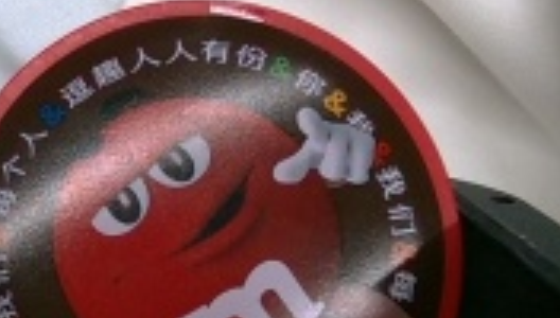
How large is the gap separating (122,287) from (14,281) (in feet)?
0.04

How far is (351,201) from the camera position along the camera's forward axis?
78 mm

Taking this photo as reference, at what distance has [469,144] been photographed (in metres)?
0.18

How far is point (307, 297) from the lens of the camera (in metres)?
0.07

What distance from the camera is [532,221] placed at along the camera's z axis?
9.2 cm

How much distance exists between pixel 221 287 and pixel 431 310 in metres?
0.02

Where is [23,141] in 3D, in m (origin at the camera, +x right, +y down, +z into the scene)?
(-0.028, -0.002, 0.072)

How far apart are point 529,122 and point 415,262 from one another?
0.12 m

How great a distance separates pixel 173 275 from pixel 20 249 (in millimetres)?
17

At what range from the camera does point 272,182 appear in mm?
76

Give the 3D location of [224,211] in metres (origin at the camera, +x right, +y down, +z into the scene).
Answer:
(-0.006, 0.006, 0.074)

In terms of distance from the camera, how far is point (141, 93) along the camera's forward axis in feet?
0.24

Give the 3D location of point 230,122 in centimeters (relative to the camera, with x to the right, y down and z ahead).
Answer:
(-0.6, -0.4, 7.6)

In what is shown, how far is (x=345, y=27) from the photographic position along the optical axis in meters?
0.18

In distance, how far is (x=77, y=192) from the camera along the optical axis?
7.2 cm

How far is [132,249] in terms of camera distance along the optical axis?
0.07 m

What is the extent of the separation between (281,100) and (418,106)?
0.11m
